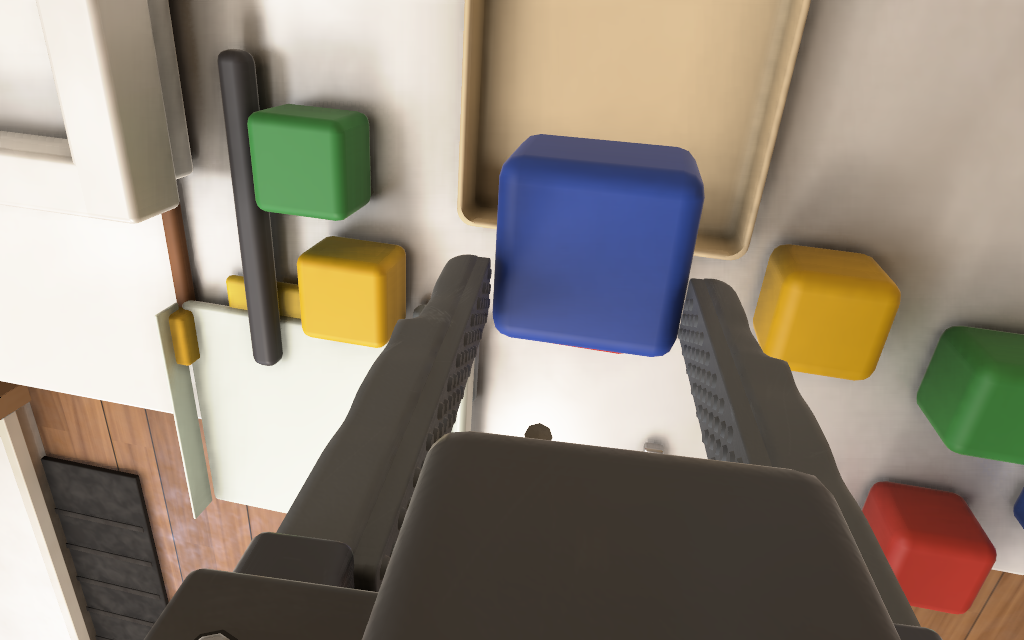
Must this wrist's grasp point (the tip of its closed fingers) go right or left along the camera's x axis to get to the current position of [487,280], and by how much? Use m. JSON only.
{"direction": "left", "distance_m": 0.025}

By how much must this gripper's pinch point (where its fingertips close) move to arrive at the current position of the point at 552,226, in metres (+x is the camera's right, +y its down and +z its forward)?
(-0.009, -0.017, -0.010)

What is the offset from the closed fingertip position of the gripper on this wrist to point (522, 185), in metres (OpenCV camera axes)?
(-0.017, -0.026, -0.014)

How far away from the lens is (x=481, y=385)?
0.394 meters

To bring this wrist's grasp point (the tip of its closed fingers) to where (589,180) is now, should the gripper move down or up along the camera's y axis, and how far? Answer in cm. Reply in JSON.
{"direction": "up", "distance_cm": 2.7}

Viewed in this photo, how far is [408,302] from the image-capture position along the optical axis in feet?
1.245

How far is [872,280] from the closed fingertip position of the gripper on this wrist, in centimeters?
17.7

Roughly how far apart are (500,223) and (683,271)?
0.153 feet

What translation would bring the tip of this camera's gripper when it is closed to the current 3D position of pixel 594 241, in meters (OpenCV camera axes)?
(0.001, -0.013, -0.011)

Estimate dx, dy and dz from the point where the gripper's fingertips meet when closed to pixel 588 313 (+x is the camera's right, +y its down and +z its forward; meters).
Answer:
(0.000, 0.005, -0.002)

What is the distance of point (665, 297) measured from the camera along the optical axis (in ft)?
0.524

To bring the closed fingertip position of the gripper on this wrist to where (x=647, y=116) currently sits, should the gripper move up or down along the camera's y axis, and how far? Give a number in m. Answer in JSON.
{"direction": "up", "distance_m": 0.091}

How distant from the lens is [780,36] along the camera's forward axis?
280 millimetres

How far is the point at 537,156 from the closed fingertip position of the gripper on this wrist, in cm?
3.8

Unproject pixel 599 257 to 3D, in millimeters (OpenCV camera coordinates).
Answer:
(22, -15, 158)

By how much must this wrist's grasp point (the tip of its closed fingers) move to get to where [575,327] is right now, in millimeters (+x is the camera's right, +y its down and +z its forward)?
(-3, 8, 0)

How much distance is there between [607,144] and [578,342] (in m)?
0.054

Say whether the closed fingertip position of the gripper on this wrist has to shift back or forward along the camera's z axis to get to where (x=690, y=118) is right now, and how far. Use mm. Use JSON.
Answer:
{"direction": "forward", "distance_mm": 136}

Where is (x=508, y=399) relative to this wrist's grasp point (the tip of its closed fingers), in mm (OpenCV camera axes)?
(-21, 55, 228)

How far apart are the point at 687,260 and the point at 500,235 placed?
0.153 ft
